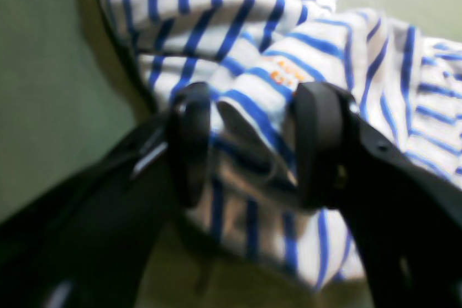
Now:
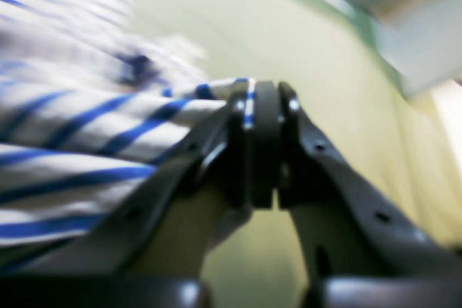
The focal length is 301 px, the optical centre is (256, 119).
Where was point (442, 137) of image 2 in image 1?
out of view
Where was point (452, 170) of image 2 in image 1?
out of view
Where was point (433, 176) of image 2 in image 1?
out of view
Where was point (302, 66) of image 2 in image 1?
out of view
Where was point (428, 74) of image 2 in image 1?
out of view
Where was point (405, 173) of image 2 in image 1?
out of view
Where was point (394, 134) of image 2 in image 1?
out of view
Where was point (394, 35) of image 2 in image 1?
out of view
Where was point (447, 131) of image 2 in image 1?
out of view
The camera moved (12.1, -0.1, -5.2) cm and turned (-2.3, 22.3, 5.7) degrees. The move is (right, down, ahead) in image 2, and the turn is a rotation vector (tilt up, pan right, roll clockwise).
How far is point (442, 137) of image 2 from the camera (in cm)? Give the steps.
In image 1: out of view, so can't triangulate
Depth: about 66.5 cm
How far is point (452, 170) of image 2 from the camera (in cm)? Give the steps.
In image 1: out of view, so can't triangulate
Depth: about 61.7 cm
